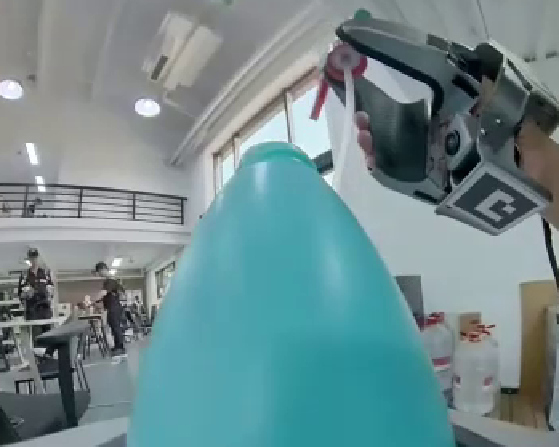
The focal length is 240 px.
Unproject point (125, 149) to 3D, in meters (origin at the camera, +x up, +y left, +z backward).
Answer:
(1.920, 3.618, -5.473)

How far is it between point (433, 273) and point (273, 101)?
4405mm

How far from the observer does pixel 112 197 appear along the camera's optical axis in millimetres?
5287

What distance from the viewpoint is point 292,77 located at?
14.561 ft

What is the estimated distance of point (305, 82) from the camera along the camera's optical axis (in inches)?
173.91

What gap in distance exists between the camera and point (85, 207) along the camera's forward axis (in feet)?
15.879

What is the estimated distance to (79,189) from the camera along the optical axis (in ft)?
15.623

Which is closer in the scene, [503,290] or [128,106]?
[503,290]

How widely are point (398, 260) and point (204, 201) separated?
184.95 inches

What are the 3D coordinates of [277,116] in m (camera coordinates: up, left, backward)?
(2.126, 0.044, -4.849)

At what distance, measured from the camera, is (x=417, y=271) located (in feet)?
7.259

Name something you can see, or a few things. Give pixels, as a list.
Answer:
- teal bottle (295, 431)

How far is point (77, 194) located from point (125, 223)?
4.205 ft

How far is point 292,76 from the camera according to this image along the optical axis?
4.401m

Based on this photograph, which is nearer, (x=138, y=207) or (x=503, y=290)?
(x=503, y=290)

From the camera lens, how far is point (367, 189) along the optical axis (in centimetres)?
278.3

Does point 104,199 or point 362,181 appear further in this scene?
point 104,199

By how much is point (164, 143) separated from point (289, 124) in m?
3.528
